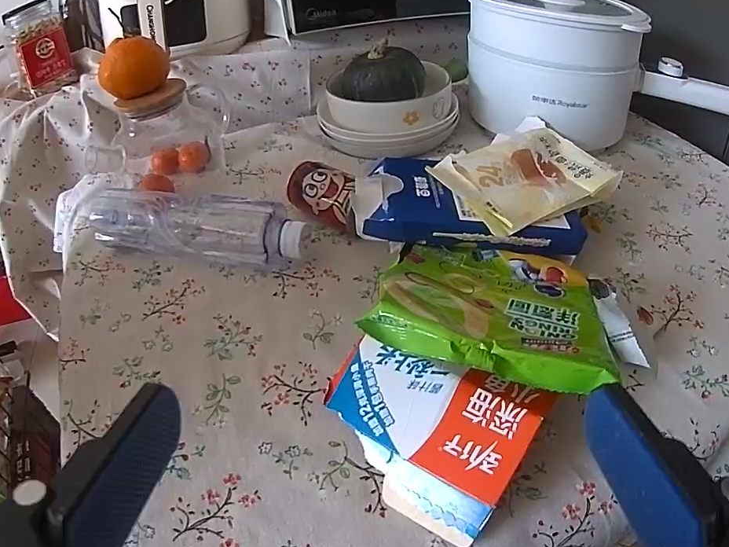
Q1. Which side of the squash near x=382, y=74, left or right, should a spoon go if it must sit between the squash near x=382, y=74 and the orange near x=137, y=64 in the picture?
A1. left

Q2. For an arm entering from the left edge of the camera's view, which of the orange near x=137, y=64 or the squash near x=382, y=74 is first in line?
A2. the orange

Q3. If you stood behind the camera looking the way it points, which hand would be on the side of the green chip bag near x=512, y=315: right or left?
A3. right

